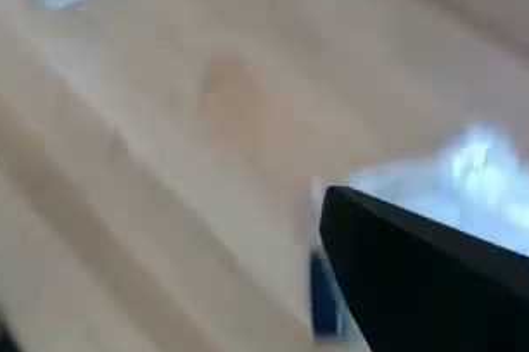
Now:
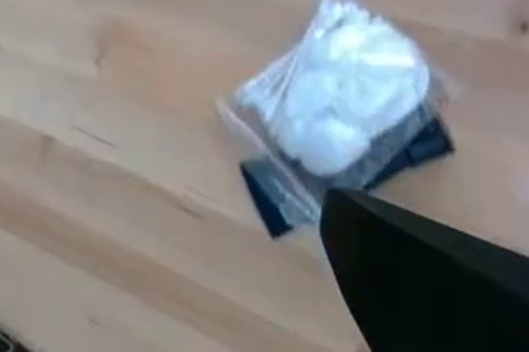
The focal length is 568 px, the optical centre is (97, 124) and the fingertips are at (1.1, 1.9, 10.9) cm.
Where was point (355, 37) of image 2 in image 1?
[498, 180]
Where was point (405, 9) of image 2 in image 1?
out of view
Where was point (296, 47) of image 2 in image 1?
[425, 160]
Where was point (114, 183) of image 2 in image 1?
[170, 213]
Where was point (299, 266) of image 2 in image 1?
out of view
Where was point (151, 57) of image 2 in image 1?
[260, 108]
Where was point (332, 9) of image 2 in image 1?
[482, 144]
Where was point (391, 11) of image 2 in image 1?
out of view
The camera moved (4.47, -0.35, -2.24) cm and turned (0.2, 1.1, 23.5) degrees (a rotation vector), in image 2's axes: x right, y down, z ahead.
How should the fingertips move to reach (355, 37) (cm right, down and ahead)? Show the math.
Match in image 1: (498, 180)
Lens distortion: small
With the camera's turn undone = (498, 180) rotated by (-0.2, -1.1, -23.5) degrees = (472, 21)
Disparity in x = 472 - 355 = 117 px
Pixels from centre = 472 - 97 = 375 px
Depth = (focal length · move right - pixels from centre · move ahead) / disparity = (568 · 4.47 - 375 · (-2.24)) / 117 = (2538.96 - (-840)) / 117 = 3378.96 / 117 = 28.9 cm
Right of the camera = (x - centre x) · depth / focal length = (355 - 97) · 28.9 / 568 = 13.1 cm
Down from the camera = (y - centre y) · depth / focal length = (37 - 124) · 28.9 / 568 = -4.4 cm
From the fingertips = (right, down, depth) - fingertips = (13.1, -4.4, 28.9) - (1.1, 1.9, 10.9) = (12.0, -6.3, 18.0) cm
Between the fingers? no
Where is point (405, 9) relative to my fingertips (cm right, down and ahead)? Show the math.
Match in image 1: out of view, so can't triangulate
Depth ≈ 29.7 cm
Right of the camera ≈ 16.3 cm
Down from the camera ≈ -6.1 cm
From the fingertips = (right, down, depth) - fingertips = (16.3, -6.1, 29.7) - (1.1, 1.9, 10.9) = (15.2, -8.0, 18.8) cm
Between the fingers? no
